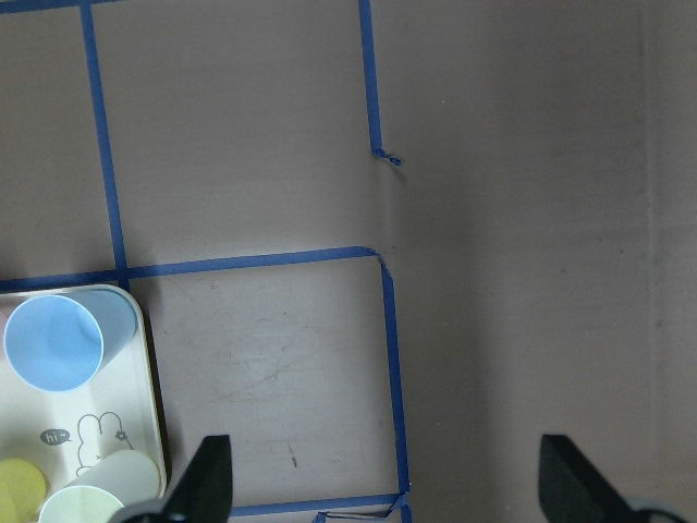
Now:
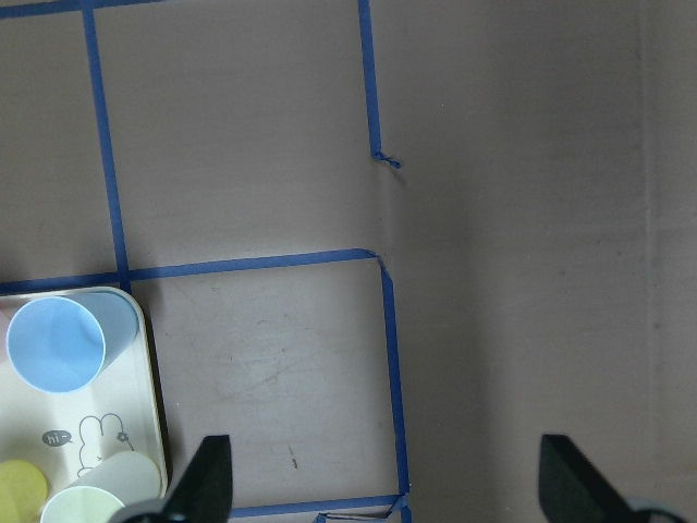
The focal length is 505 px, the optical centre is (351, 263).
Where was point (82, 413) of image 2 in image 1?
[80, 412]
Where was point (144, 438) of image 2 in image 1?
[143, 437]
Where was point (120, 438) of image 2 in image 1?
[119, 437]
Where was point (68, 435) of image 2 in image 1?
[66, 433]
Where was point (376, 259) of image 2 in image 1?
[376, 257]
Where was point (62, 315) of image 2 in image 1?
[60, 313]
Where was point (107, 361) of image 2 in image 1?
[105, 359]
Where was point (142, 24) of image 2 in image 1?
[140, 20]
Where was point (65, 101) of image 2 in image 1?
[63, 98]
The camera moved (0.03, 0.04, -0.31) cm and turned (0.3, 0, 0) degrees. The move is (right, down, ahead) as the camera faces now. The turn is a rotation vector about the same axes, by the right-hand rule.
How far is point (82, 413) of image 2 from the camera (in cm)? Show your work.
Same point in image 1: (80, 412)
Lens distortion: small
Without the rotation = (80, 412) rotated by (-0.3, 0, 0) degrees = (80, 415)
Disparity in x = 80 - 82 = -2 px, too small to triangulate
Depth by eye ≈ 48.1 cm
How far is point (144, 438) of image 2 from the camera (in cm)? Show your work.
Same point in image 1: (143, 437)
Lens distortion: small
Without the rotation = (143, 437) rotated by (-0.3, 0, 0) degrees = (143, 440)
Disparity in y = 440 - 438 = 2 px, too small to triangulate
Depth by eye ≈ 48.2 cm
